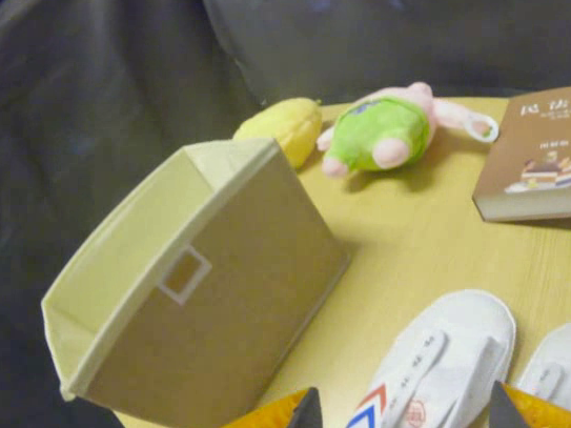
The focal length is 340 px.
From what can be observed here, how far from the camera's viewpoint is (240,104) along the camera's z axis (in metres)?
1.038

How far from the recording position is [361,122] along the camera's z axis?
0.404 m

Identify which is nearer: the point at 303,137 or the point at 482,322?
the point at 482,322

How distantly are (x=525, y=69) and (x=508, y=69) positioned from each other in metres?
0.036

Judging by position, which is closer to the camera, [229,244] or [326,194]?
[229,244]

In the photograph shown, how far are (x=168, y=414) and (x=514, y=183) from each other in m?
0.393

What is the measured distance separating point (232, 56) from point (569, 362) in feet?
3.631

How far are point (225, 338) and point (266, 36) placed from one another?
87.6 cm

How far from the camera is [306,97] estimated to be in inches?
36.51

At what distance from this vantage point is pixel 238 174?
0.271 meters

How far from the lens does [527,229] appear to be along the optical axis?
273 mm

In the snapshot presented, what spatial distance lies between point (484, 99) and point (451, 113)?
217 mm

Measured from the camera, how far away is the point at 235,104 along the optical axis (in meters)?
1.027

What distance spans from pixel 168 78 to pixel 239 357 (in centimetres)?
86.8

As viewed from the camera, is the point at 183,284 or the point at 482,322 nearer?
the point at 482,322

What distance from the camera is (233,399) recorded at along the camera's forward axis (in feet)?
0.932

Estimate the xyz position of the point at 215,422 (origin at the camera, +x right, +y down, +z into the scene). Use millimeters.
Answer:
(-86, 213, 268)

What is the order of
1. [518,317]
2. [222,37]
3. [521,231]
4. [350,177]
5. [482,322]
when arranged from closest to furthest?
[482,322]
[518,317]
[521,231]
[350,177]
[222,37]

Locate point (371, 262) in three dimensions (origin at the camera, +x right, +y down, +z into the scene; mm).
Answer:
(91, 59, 356)

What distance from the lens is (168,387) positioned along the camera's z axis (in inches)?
9.35

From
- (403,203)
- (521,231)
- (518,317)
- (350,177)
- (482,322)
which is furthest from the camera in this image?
(350,177)

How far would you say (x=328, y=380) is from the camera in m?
0.273

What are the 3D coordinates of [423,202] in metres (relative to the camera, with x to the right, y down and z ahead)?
(0.159, -0.018, 0.382)
